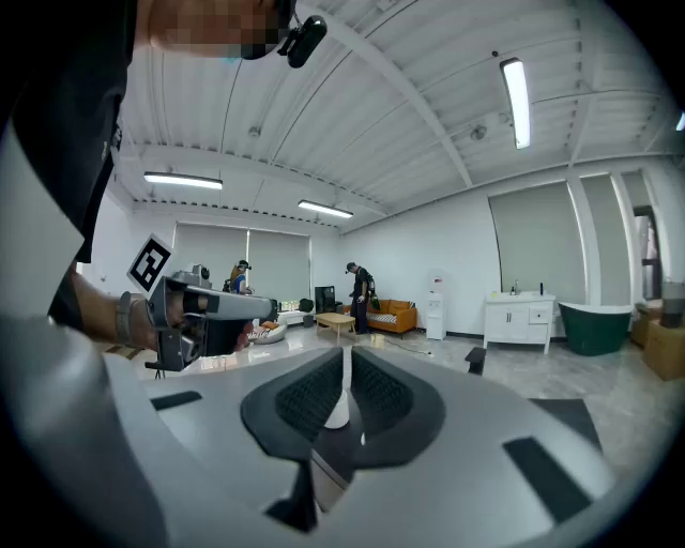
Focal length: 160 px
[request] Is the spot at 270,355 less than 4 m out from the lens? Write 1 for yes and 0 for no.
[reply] 1
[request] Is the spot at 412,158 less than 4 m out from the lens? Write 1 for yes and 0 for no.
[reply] 1
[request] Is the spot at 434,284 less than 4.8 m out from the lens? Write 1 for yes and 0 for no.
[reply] 1
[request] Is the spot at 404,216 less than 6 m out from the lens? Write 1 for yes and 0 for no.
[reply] 1
